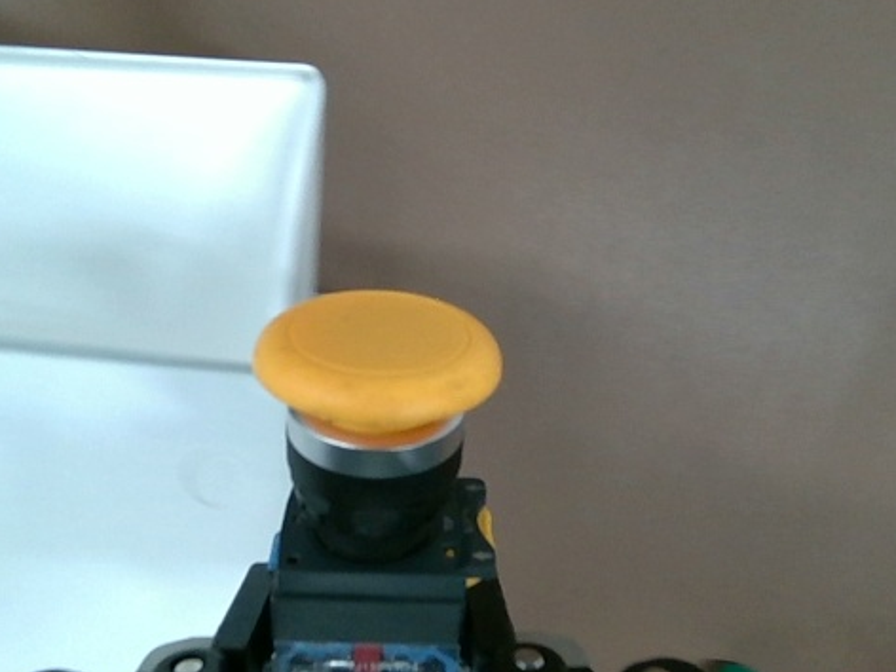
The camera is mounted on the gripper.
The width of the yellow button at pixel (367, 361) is 3.8 centimeters.
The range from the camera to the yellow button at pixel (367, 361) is 11.1 centimeters.
